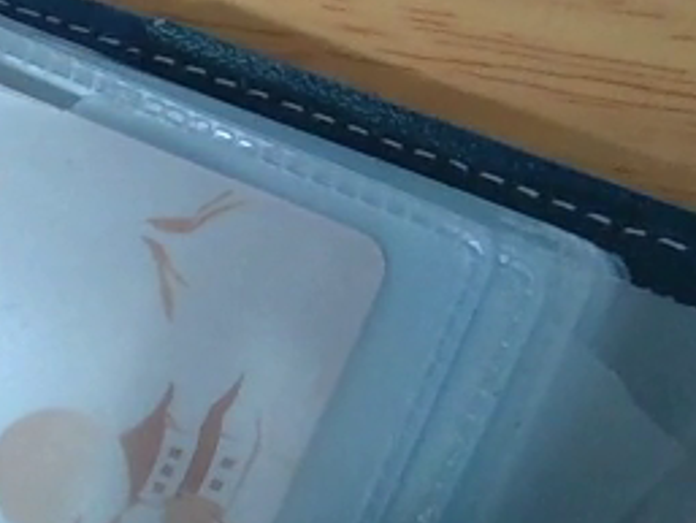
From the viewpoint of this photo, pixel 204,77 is 9.6 centimeters away.
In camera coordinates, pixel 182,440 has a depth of 8.8 centimeters.
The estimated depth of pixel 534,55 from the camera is 9.6 centimeters.
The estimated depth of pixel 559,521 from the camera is 9.2 centimeters.
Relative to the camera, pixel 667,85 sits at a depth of 9.5 centimeters.
